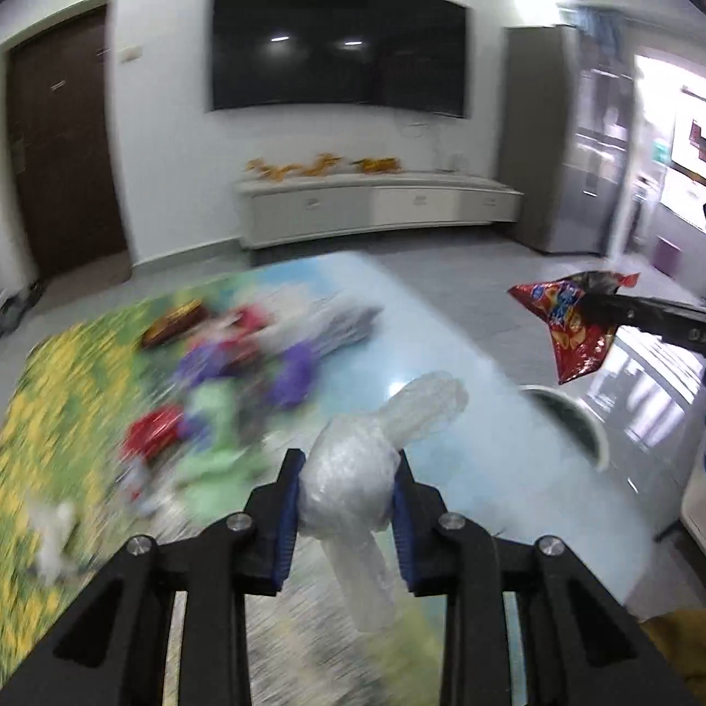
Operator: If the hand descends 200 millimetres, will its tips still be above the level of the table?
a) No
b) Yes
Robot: a
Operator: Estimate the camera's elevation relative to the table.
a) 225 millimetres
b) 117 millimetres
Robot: a
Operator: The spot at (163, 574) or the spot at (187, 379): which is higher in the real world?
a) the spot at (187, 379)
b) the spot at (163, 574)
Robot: b
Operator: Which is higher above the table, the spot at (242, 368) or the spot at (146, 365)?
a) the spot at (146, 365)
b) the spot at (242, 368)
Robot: b
